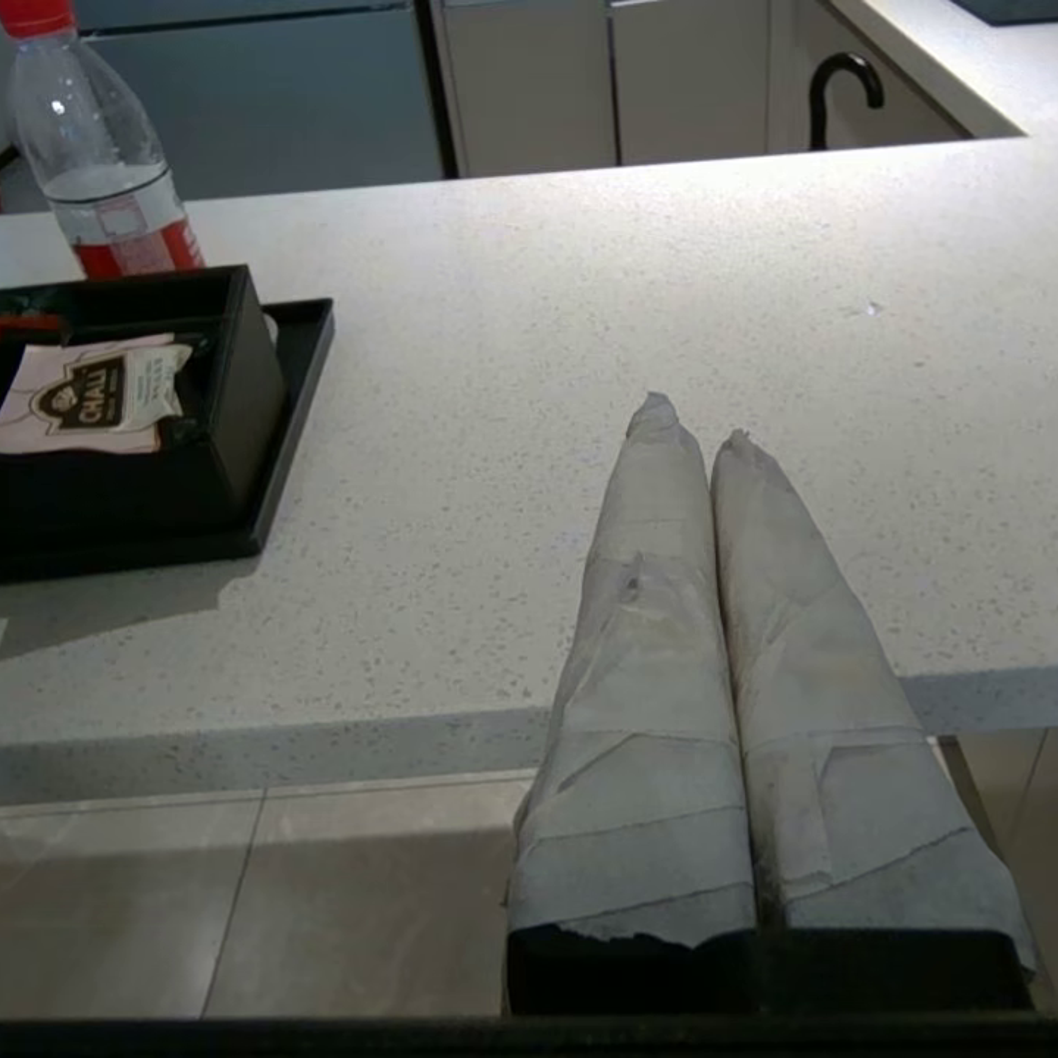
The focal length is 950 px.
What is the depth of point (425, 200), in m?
0.786
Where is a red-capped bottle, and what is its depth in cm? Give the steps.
Position in the image: (83, 130)
Edges: (32, 166), (143, 110)
Apparent size = √((143 - 32)² + (166 - 110)²) = 124 px
True size ≈ 6.4 cm
Distance from the camera = focal length · true size / apparent size = 950 · 6.4 / 124 = 49.0 cm
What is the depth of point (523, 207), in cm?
76.3
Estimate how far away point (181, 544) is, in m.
0.435
